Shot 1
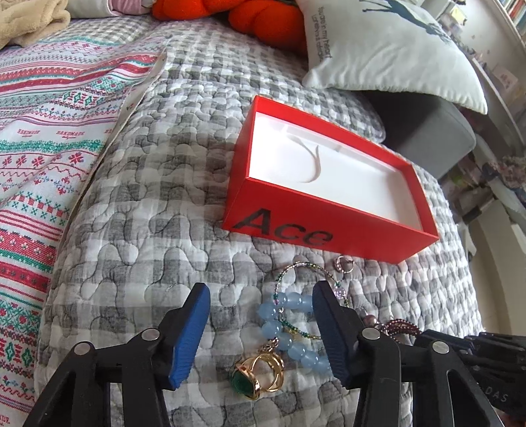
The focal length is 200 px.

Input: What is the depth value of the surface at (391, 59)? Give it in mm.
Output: 311 millimeters
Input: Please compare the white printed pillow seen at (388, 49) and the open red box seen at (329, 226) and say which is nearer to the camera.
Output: The open red box
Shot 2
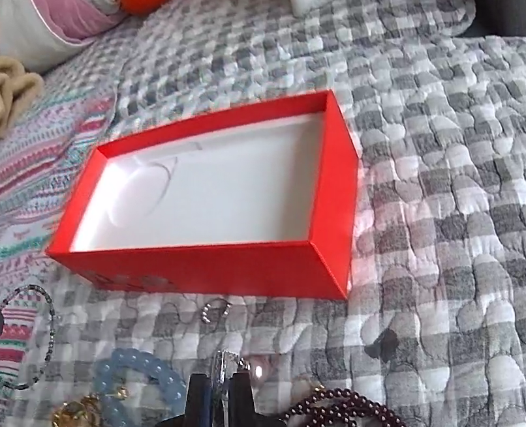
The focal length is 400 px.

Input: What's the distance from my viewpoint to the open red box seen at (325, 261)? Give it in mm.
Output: 166 millimeters
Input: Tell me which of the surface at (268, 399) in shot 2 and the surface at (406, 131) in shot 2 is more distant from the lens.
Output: The surface at (406, 131) in shot 2
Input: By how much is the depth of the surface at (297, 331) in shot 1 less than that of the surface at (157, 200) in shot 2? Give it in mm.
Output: 105 millimeters
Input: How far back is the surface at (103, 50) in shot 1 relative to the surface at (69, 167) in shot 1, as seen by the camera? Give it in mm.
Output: 124 millimeters
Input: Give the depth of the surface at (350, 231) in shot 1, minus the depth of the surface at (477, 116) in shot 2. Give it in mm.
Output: -59 millimeters
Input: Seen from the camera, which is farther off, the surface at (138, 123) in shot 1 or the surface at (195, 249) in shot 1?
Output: The surface at (138, 123) in shot 1
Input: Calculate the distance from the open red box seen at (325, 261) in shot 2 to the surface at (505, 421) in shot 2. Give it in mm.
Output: 106 millimeters
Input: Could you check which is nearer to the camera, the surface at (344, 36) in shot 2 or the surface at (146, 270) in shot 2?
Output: The surface at (146, 270) in shot 2
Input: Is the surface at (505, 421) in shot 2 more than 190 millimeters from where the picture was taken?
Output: No
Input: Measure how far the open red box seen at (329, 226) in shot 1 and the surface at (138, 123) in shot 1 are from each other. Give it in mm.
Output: 198 millimeters
